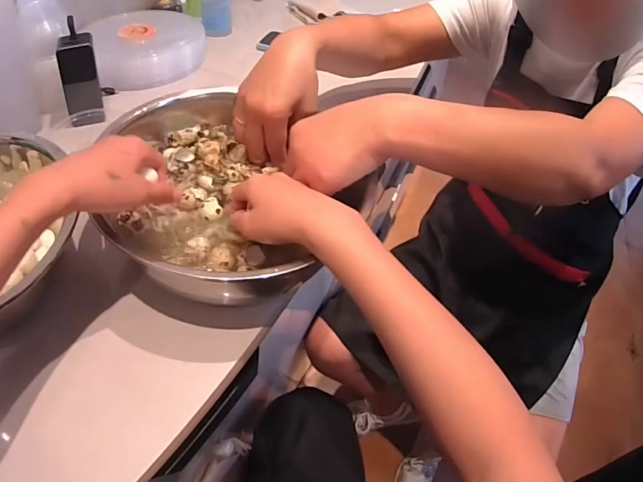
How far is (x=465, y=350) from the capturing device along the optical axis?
28.1 centimetres

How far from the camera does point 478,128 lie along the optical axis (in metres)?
0.376

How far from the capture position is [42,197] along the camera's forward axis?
246 millimetres

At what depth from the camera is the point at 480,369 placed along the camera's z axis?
0.275m

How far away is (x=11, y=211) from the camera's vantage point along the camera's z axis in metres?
0.234

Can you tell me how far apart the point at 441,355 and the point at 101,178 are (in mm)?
257

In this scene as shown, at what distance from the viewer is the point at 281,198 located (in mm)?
351

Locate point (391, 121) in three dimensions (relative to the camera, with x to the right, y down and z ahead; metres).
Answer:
(0.064, -0.100, 0.383)

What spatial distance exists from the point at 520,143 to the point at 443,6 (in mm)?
354

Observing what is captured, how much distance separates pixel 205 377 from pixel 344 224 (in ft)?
0.572

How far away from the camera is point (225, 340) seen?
0.397 meters

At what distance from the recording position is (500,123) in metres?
0.376

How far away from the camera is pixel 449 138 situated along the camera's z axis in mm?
376

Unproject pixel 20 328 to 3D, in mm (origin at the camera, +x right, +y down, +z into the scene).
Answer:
(-266, 93, 345)

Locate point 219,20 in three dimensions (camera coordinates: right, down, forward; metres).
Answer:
(-0.192, -0.441, 0.817)
